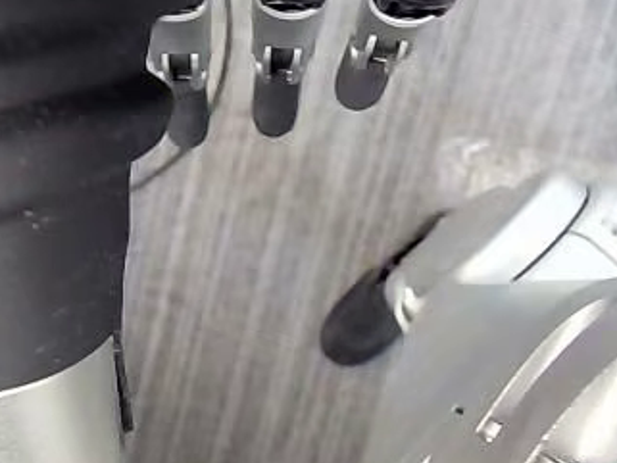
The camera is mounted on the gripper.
### How far back from the lens is the point at (250,423)? (Unit: metres) Number only.
0.623

### What margin of depth does the point at (143,210) have over the point at (519,433)? (Unit: metres) Number only.
0.519

### From the camera, how far is the point at (614,6)? (Unit: metres) Number only.
0.570

### Quick one: depth of the point at (47,131)? (Unit: metres) Number only.
0.051

### Camera distance of the point at (554,123)? (Unit: metres) Number only.
0.578

### distance from camera to the point at (258,417)? (Unit: metres) Number only.
0.622

